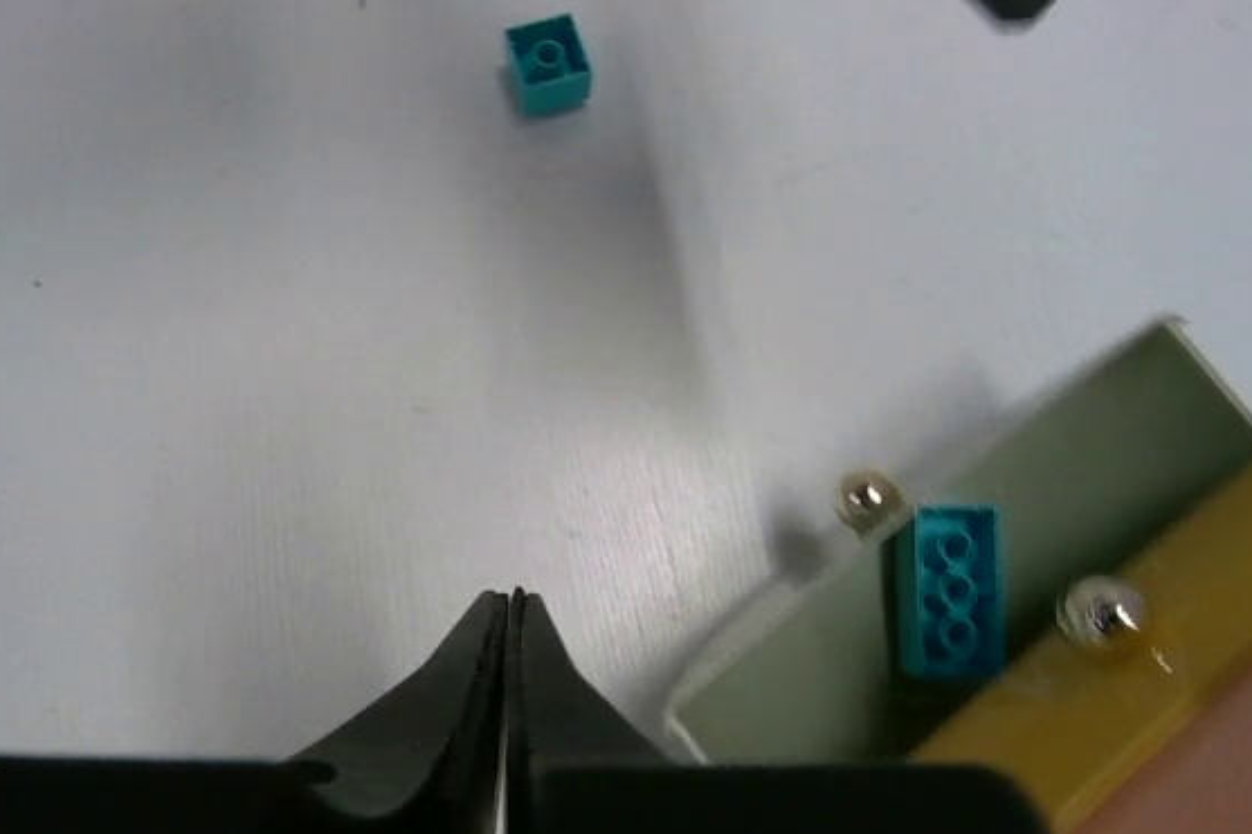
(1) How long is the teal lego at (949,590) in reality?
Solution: 57 mm
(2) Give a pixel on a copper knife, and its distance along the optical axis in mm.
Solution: not visible
